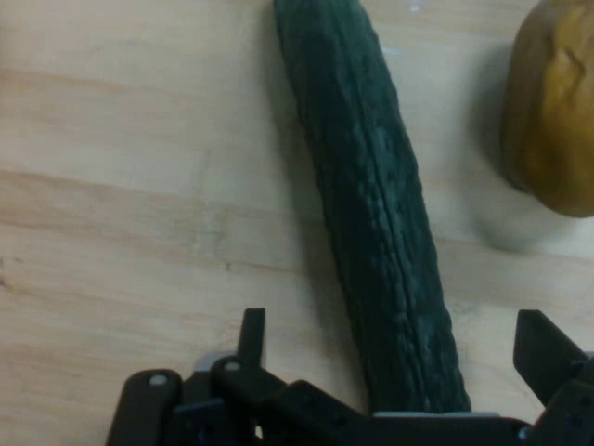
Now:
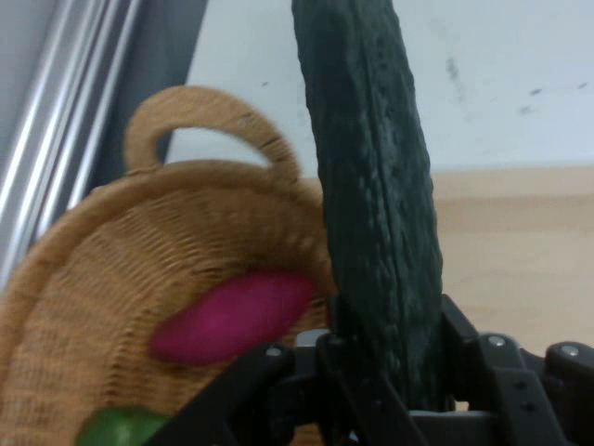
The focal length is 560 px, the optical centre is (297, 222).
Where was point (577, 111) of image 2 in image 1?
out of view
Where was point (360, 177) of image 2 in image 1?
moved
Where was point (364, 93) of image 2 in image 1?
moved
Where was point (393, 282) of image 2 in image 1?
moved
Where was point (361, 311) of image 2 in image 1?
moved
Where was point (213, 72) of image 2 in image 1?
out of view
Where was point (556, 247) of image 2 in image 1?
[206, 18]
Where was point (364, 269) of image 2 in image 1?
moved
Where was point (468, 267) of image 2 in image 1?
[91, 28]
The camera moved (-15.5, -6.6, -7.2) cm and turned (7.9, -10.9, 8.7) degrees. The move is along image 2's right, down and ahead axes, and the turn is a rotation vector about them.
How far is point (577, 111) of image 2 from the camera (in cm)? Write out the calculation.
Match in image 1: out of view, so can't triangulate
Depth by eye ≈ 35.7 cm
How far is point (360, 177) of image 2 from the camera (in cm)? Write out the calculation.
Match in image 1: it moved, so can't triangulate
Depth by eye ≈ 14.2 cm
